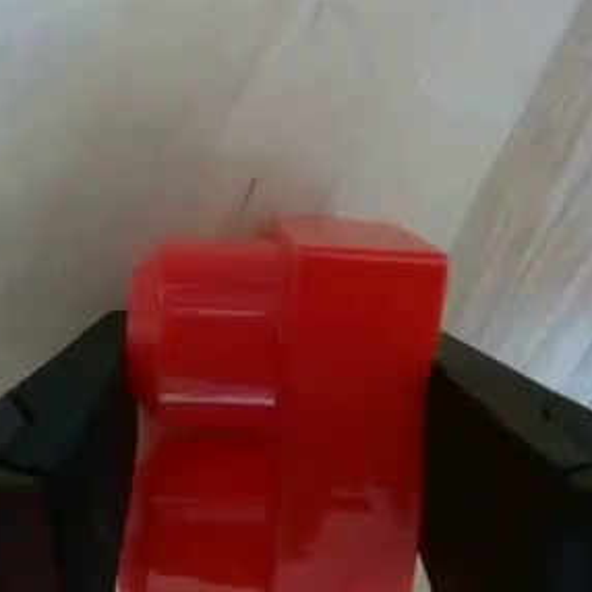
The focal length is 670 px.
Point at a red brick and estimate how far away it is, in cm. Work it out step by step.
Location: (286, 390)
Endpoints: (137, 401), (422, 410)
Span in pixels = √((422 − 137)² + (410 − 401)²) = 285 px
True span ≈ 3.6 cm
Depth = focal length × true span ÷ span in pixels = 670 × 3.6 ÷ 285 = 8.5 cm
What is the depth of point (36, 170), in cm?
10.1
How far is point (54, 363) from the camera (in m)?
0.083
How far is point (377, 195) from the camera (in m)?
0.113
